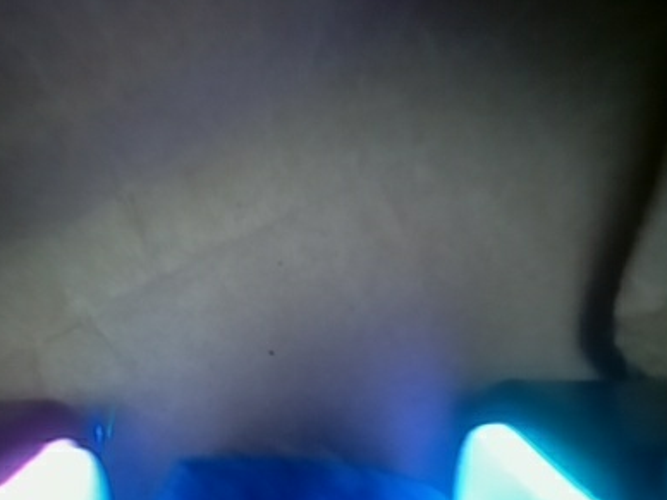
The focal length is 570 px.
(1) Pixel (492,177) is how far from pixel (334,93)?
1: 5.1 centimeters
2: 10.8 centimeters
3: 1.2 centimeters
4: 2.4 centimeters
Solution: 4: 2.4 centimeters
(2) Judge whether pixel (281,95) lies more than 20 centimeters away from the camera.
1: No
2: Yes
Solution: 1: No
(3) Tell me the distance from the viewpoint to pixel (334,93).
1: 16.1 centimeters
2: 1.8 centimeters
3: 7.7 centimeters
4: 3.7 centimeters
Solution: 3: 7.7 centimeters
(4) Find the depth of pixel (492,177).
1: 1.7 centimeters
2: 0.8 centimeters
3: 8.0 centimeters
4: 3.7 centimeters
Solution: 3: 8.0 centimeters
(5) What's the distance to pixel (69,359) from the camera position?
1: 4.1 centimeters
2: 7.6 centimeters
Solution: 2: 7.6 centimeters
